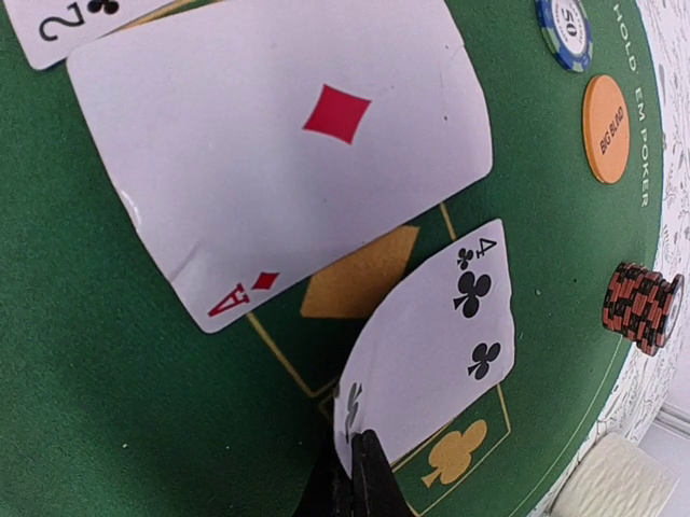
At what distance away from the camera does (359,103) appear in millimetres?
74

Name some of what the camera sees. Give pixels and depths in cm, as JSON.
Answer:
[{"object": "green mat", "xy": [109, 409], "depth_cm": 6.3}]

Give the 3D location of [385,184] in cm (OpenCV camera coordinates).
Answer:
(0.9, -1.6, 8.2)

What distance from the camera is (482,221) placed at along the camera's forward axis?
0.10 metres

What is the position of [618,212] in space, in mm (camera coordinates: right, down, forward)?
(136, -22, 149)

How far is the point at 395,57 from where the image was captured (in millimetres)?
76

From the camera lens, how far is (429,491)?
0.12 m

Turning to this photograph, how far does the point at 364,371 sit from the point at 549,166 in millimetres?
92

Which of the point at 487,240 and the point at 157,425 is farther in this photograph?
the point at 487,240

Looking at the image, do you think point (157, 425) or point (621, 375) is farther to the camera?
point (621, 375)

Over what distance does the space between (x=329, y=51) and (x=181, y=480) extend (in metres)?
0.11

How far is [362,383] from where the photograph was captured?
0.295 feet

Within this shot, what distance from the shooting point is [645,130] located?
157 millimetres

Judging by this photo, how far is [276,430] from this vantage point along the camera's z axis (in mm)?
84

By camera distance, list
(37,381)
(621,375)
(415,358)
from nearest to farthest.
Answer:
(37,381)
(415,358)
(621,375)

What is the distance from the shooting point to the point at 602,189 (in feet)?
0.44

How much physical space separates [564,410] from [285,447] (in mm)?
162

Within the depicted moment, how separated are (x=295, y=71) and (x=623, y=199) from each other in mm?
174
